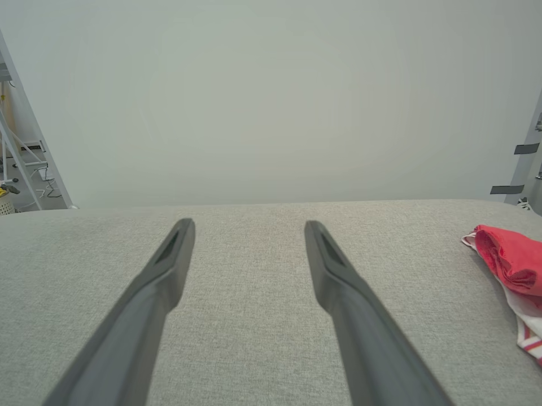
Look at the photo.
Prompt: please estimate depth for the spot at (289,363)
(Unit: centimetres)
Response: Somewhere near 22.4 cm.

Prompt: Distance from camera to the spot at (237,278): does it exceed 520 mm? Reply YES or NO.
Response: NO

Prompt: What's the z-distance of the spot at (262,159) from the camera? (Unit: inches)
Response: 26.9 in or so.

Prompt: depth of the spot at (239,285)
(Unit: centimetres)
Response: It's 29.9 cm away.

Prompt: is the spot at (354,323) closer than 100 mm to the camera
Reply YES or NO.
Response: YES

